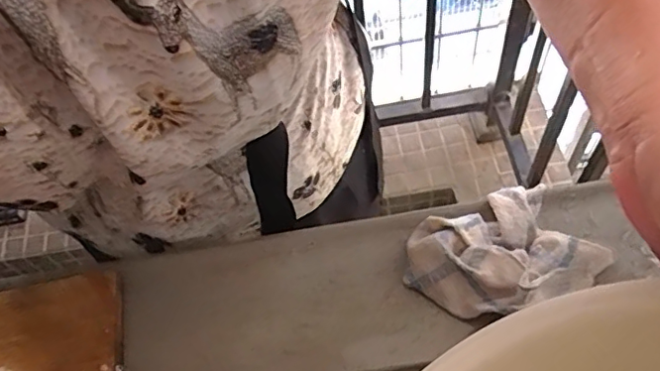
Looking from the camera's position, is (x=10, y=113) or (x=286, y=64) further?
(x=286, y=64)

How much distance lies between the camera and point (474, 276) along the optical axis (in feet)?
1.278

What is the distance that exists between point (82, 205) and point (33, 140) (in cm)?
18.8

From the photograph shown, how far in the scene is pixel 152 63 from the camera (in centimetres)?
24.9

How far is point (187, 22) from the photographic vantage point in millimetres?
233

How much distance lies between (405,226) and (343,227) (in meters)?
0.050

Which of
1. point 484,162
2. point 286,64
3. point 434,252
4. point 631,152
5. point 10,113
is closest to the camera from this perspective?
point 631,152

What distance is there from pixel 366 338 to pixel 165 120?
0.217 m

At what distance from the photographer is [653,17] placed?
210 millimetres

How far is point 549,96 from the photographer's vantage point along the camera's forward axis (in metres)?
1.287

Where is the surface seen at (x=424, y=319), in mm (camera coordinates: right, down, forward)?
(70, 99, 406)

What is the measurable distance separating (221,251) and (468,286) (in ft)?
0.648

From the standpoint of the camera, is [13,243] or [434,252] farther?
[13,243]

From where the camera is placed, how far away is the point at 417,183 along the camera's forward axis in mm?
1274

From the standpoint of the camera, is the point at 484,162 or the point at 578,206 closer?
the point at 578,206

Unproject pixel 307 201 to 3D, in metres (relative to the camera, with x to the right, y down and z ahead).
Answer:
(-0.021, 0.015, 0.515)

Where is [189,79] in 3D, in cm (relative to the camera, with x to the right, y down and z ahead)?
(-6.5, -4.9, 25.7)

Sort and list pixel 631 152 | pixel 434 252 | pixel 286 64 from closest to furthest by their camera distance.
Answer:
1. pixel 631 152
2. pixel 286 64
3. pixel 434 252

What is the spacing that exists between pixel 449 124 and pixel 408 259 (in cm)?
93.8

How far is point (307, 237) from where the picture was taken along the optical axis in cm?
44.5

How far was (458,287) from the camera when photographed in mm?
398

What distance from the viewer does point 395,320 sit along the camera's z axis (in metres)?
0.408

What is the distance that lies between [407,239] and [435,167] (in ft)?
2.855
